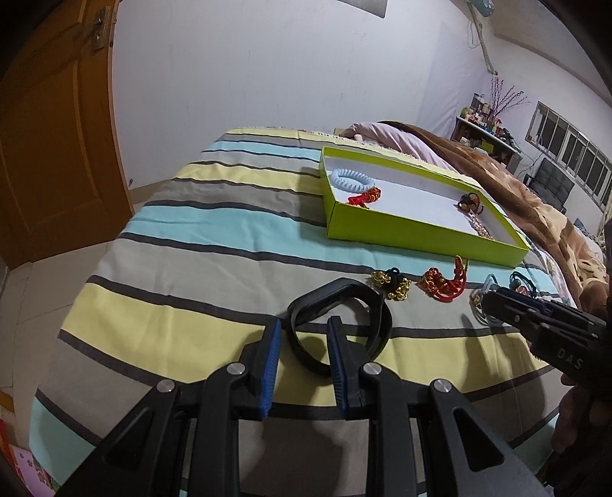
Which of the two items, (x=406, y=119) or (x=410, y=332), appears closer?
(x=410, y=332)

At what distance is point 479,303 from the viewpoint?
166 mm

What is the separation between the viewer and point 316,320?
0.462 feet

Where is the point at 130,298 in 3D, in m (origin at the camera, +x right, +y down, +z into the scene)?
(-0.114, 0.024, 0.125)

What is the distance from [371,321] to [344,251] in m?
0.066

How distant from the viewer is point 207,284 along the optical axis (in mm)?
145

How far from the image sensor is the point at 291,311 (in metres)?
0.129

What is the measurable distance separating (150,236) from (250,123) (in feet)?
3.867

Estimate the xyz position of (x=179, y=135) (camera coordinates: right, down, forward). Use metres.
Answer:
(-0.621, -0.643, 0.948)

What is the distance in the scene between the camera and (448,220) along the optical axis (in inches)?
10.24

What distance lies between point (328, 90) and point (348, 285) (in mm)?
1407

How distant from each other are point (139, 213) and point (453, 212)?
1.267 ft

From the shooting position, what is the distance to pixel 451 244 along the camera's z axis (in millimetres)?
194

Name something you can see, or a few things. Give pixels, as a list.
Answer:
- black band [340, 325]

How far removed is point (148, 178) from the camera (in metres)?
1.015

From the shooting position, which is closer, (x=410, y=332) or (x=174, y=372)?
(x=174, y=372)

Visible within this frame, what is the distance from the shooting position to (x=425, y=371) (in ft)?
0.401

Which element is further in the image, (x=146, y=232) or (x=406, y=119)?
(x=406, y=119)
